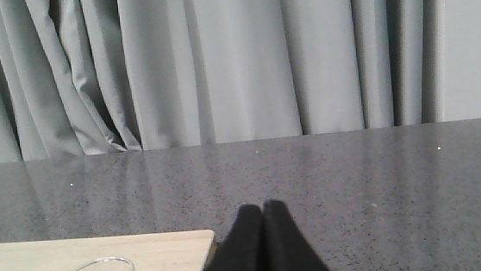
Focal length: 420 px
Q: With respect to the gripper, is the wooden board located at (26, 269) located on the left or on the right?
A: That's left.
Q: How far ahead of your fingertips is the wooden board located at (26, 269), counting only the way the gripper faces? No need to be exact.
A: The wooden board located at (26, 269) is 23 centimetres ahead.
